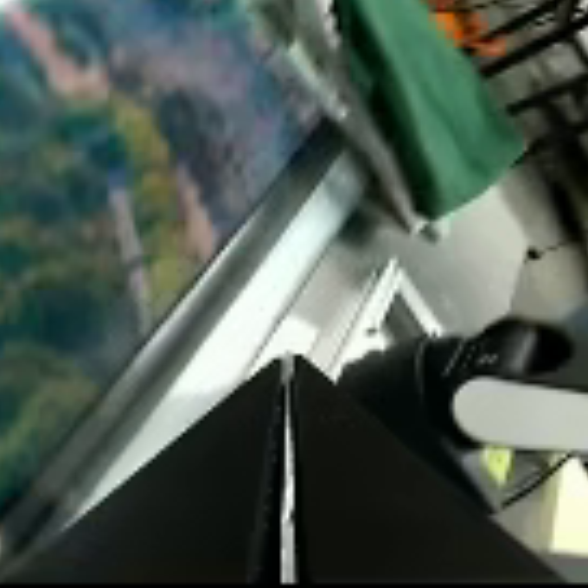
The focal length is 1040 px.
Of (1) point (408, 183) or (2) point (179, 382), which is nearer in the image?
(2) point (179, 382)

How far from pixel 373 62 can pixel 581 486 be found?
0.468 m

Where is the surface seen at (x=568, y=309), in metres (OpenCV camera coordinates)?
(0.762, 0.042, 2.900)

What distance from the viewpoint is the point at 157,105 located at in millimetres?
760

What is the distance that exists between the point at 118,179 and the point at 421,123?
1.031 feet

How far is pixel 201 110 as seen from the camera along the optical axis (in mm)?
801

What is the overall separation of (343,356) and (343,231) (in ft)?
0.491

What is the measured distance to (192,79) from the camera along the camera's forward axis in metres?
0.806

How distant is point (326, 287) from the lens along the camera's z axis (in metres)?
0.836

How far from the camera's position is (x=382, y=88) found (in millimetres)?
898

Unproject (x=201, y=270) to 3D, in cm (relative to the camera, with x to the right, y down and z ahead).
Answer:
(-6.4, -1.7, 71.9)

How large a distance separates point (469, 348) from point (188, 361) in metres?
0.185

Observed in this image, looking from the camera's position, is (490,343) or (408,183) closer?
(490,343)

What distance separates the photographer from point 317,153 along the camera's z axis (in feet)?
2.980

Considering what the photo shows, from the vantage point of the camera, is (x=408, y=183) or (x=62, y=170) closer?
(x=62, y=170)

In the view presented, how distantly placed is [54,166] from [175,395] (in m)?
0.162

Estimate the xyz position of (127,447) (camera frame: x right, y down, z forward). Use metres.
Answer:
(-0.095, 0.088, 0.599)

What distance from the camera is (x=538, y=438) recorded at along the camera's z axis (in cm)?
64.5

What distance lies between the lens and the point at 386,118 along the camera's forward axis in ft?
3.015

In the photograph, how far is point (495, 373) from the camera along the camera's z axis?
2.120 ft

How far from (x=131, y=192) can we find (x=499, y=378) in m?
0.271
